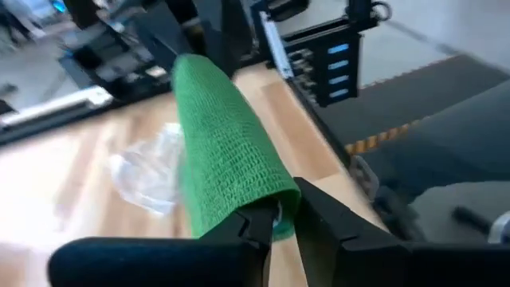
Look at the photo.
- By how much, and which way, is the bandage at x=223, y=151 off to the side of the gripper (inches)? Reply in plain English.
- The left/right displacement of the bandage at x=223, y=151 relative to the tool tip is 0.9 inches left.
